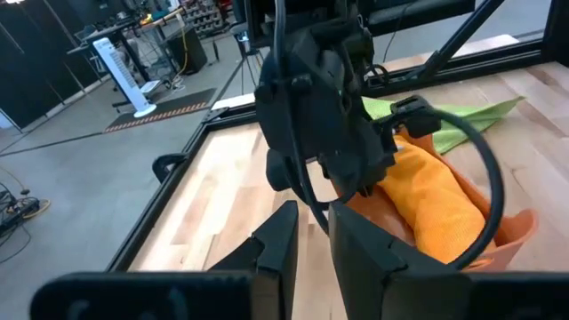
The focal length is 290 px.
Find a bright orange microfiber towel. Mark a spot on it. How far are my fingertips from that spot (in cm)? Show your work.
Where the fingertips would meet: pixel (313, 213), depth ≈ 11.0 cm
Bright orange microfiber towel: pixel (439, 212), depth ≈ 27.0 cm
Ahead = object depth − fingertip depth = 27.0 − 11.0 = 16.0 cm
Right of the fingertips ≈ 13.4 cm
Down from the fingertips ≈ 2.8 cm
Distance = √(ahead² + right² + down²) = √(16.0² + 13.4² + 2.8²) = 21.1 cm
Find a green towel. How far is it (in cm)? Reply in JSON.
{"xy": [449, 137], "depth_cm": 43.6}
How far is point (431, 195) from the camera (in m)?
0.29
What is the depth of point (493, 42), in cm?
65.2
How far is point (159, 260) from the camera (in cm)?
42.4
